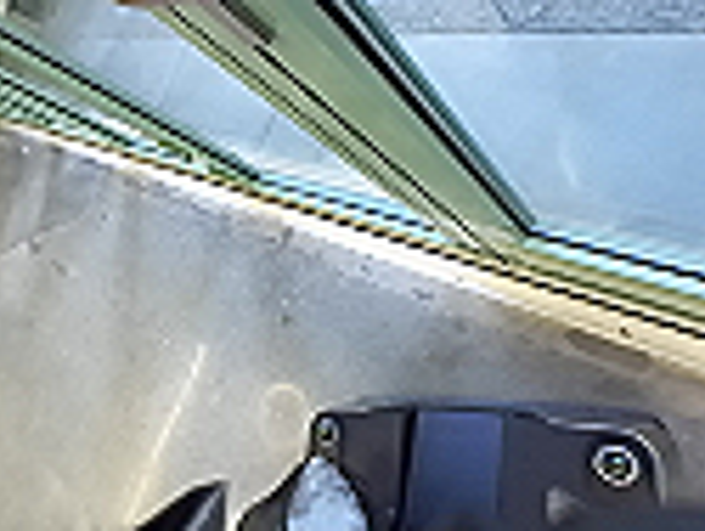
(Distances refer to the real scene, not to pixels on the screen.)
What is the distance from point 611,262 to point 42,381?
219.8 centimetres

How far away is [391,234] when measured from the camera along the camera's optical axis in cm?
138.2

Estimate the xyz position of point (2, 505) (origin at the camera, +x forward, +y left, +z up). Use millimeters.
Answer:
(2002, 1432, -986)

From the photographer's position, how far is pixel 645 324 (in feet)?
3.388

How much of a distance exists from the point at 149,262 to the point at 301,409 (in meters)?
0.938

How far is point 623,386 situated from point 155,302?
59.23 inches

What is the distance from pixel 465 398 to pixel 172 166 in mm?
1419

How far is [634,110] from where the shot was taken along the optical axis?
3.852 feet

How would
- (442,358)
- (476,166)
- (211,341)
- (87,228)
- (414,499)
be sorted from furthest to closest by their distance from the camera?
(87,228) > (211,341) > (442,358) > (414,499) > (476,166)

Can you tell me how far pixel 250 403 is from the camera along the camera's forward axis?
1490mm

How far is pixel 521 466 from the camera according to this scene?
900 millimetres

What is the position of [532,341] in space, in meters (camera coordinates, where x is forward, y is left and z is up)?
(1.132, -0.389, -0.165)

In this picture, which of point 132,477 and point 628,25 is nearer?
point 628,25

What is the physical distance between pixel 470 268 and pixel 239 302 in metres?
0.755

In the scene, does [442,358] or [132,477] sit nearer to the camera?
[442,358]

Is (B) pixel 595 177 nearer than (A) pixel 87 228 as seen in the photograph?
Yes

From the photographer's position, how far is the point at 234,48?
20.39 inches

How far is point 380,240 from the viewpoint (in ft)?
4.630

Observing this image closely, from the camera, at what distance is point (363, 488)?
3.323 feet

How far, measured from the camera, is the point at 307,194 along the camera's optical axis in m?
1.577

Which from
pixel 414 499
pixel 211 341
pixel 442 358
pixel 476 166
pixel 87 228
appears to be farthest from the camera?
pixel 87 228

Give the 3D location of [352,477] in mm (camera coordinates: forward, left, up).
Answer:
(1030, 1, -427)

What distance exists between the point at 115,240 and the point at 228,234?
677mm
